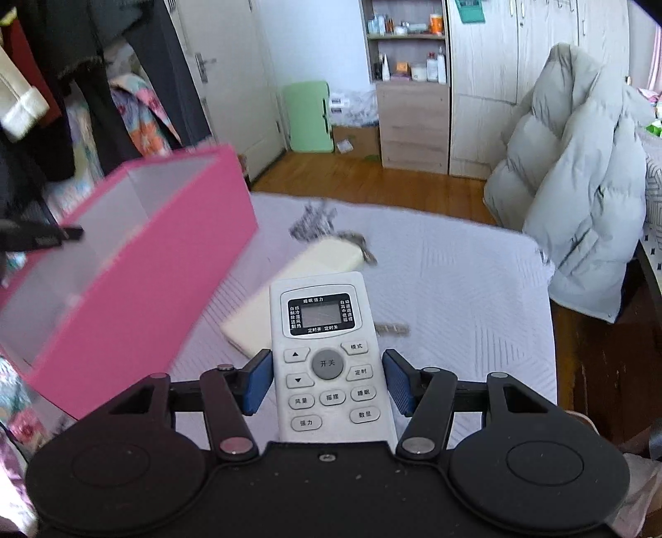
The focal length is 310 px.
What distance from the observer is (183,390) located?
3.31 inches

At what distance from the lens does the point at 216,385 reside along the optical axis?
0.084 meters

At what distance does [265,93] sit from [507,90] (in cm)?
173.6

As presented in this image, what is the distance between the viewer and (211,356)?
243mm

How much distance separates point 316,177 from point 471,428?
6.816ft

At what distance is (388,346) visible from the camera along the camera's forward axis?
229mm

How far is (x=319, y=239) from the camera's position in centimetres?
33.1

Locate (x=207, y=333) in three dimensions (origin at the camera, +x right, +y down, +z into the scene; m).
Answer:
(-0.108, 0.041, 0.261)

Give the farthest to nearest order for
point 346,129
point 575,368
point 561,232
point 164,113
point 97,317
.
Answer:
1. point 346,129
2. point 164,113
3. point 575,368
4. point 561,232
5. point 97,317

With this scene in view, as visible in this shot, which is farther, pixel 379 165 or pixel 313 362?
pixel 379 165

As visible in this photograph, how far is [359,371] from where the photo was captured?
12.1 centimetres

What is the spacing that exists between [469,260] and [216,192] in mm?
254

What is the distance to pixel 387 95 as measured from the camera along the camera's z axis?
1.616m

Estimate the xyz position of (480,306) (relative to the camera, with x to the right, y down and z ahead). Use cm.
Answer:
(13.2, 1.6, 24.0)

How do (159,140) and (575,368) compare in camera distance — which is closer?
(575,368)

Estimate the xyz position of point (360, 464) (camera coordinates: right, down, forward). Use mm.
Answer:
(7, 34, 53)

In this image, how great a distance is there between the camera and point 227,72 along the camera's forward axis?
1.560 metres

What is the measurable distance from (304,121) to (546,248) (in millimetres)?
2247

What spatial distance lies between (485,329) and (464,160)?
73.62 inches

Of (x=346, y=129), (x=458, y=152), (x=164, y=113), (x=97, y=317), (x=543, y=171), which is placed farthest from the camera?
(x=346, y=129)

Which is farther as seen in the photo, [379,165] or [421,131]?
[379,165]

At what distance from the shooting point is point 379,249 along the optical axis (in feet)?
1.004

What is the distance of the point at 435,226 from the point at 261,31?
242.3 centimetres
